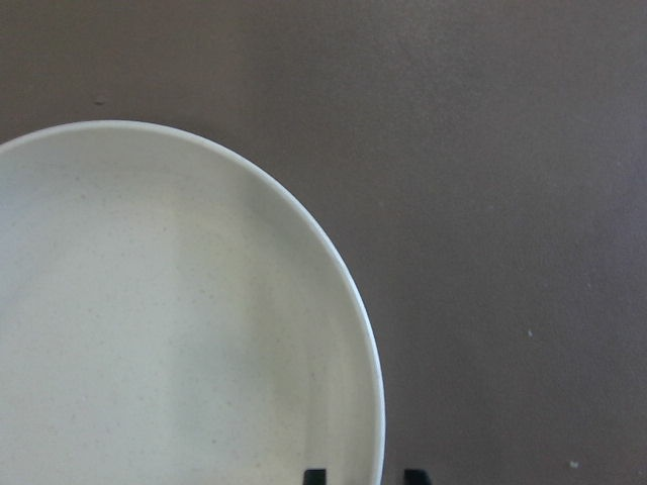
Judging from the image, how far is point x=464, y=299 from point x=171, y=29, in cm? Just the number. 16.0
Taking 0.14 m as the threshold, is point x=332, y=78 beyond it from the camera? Yep.
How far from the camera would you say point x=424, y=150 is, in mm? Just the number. 175
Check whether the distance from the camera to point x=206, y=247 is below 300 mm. Yep.
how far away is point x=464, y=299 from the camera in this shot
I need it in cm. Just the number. 16.7
